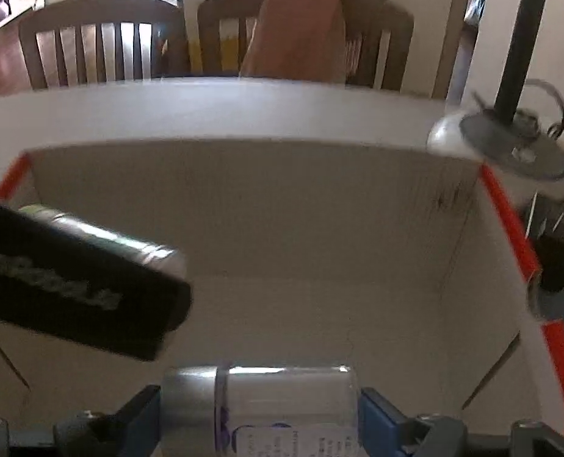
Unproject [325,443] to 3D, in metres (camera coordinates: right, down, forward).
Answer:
(0.012, 0.057, 0.112)

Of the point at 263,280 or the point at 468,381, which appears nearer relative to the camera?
the point at 468,381

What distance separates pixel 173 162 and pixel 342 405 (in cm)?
18.7

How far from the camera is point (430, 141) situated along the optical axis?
46.6cm

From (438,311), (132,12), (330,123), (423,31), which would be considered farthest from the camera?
(423,31)

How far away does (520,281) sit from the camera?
0.202 metres

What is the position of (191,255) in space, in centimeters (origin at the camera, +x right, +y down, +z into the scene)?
(-6.1, 1.8, 30.6)

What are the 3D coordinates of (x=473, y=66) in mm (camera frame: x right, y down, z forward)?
(444, -389, 952)

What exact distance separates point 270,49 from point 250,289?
74.7cm

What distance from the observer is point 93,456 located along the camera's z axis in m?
0.069

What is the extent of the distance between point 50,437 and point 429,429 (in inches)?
3.16

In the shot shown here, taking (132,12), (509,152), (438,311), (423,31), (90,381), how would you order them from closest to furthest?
(90,381) → (438,311) → (509,152) → (132,12) → (423,31)

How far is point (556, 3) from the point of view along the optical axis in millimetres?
600

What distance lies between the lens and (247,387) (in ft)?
0.383

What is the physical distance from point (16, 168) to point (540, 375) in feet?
0.954

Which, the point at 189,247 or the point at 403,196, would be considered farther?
the point at 189,247

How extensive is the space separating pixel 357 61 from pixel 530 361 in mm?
894

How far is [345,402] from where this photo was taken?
0.378ft

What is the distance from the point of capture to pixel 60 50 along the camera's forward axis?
96.0 centimetres

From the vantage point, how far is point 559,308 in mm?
307

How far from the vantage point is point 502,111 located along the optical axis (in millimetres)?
450

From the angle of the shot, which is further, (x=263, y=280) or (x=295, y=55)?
(x=295, y=55)

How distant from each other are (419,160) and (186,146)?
0.441 ft
